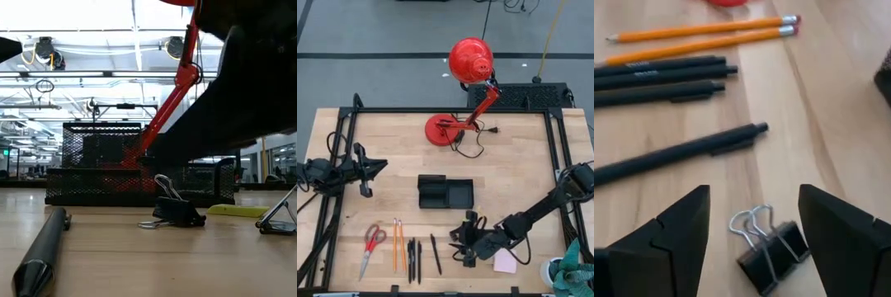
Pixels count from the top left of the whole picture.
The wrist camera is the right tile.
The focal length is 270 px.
What's the fingertip-to-target distance if the target is the loose black pen at column 654, row 159?
79 mm.

